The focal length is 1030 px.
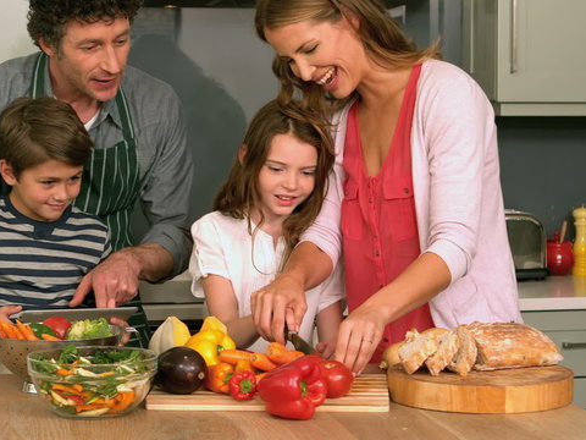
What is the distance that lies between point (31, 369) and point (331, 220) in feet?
2.81

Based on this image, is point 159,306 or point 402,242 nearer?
point 402,242

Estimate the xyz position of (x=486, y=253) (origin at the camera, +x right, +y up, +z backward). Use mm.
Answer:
(386, -67, -2075)

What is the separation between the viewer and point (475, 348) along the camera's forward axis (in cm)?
170

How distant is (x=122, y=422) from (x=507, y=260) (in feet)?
2.93

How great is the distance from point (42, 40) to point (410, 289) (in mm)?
1199

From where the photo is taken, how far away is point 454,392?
1.62 metres

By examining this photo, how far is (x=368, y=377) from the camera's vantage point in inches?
70.6

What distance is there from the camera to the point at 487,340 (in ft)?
5.65

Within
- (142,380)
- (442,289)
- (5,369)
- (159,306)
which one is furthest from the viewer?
(159,306)

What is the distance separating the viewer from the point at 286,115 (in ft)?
7.63

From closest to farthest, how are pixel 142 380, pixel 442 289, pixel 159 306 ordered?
1. pixel 142 380
2. pixel 442 289
3. pixel 159 306

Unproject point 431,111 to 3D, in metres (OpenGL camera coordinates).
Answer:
(0.27, 0.21, -1.99)

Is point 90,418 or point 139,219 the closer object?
point 90,418

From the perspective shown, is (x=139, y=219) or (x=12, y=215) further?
(x=139, y=219)

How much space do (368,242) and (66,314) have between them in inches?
25.4

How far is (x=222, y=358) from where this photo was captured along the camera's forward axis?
1.74 m

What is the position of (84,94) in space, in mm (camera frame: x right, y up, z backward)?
(-525, 316, -2599)

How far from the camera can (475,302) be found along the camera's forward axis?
6.74ft

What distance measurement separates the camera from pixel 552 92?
11.4 ft

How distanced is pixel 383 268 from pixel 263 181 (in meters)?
0.37

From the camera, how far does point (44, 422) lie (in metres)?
1.59

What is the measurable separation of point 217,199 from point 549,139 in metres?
1.84
